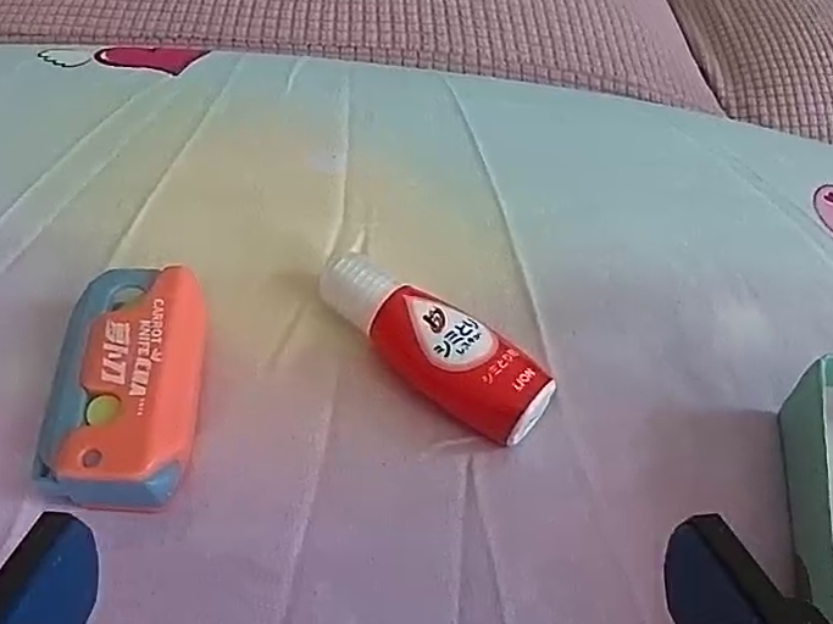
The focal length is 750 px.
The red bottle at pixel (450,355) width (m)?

Roughly 0.024 meters

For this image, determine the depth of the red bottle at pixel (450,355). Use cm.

Roughly 20.2 centimeters

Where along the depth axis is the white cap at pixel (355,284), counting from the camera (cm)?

Roughly 22.0 centimeters

